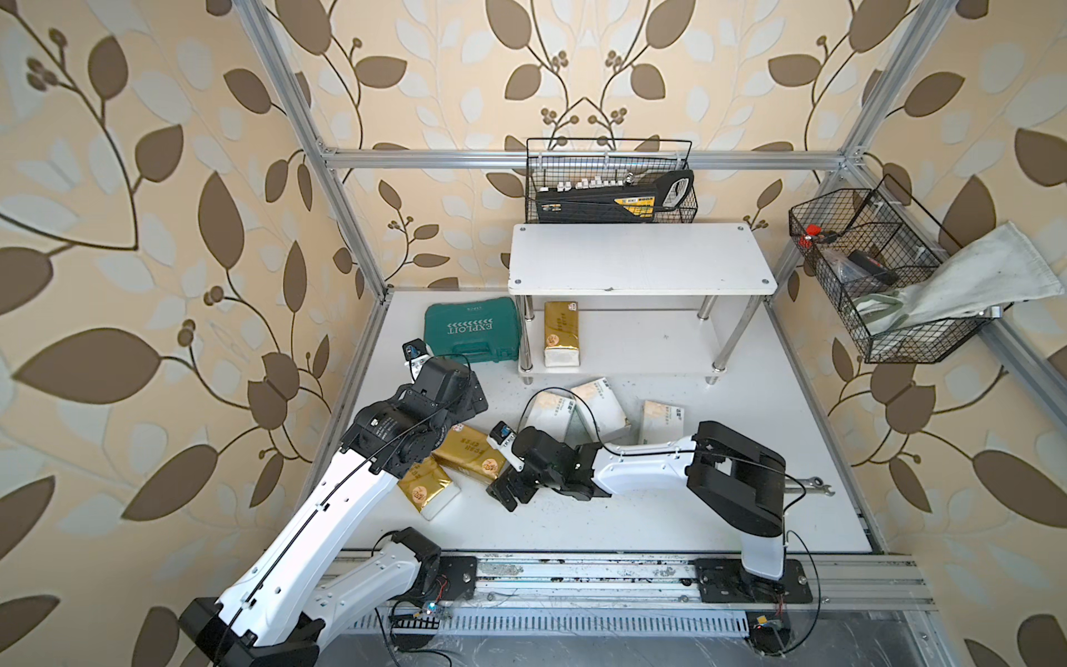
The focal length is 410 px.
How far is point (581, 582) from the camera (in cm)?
76.2
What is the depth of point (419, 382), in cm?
52.3
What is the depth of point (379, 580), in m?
0.568
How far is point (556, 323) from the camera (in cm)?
97.0
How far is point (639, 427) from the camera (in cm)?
93.5
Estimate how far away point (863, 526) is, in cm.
82.4
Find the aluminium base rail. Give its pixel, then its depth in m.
(525, 577), 0.768 m
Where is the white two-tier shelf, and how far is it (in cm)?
(650, 300), 123.3 cm
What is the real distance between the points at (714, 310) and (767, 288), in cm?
30.3
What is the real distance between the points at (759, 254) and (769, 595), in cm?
59.3
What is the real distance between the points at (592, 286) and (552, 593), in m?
0.565
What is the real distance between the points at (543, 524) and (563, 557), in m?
0.072
